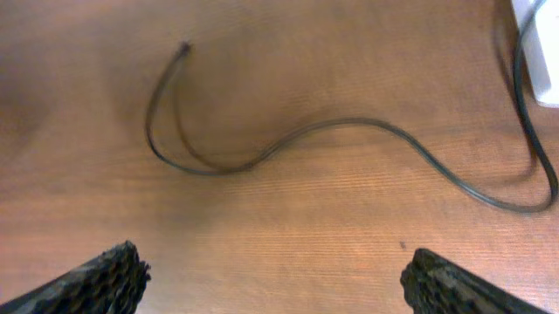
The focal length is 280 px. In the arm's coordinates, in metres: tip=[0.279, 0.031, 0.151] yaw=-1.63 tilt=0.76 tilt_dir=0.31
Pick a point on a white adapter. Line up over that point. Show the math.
White adapter: at (540, 43)
Spot straight below the gripper: (338, 243)
Gap right in the picture ≈ 0.156 m
Gap up in the picture ≈ 0.145 m
Picture right, in the arm's axes = (cos(yaw), sin(yaw)) = (cos(-1.63), sin(-1.63)) = (-0.059, -0.998)
Picture up, in the arm's axes = (-sin(yaw), cos(yaw)) = (0.998, -0.059)
Move = gap right * picture right + gap up * picture up = 0.156 * (-0.059, -0.998) + 0.145 * (0.998, -0.059) = (0.136, -0.164) m
Target = tip + move = (0.279, 0.031) + (0.136, -0.164) = (0.415, -0.133) m
Distance to move = sqrt(0.136^2 + (-0.164)^2) = 0.213 m
Lined up before moving (within 0.02 m)? 0.213 >= 0.02, so no
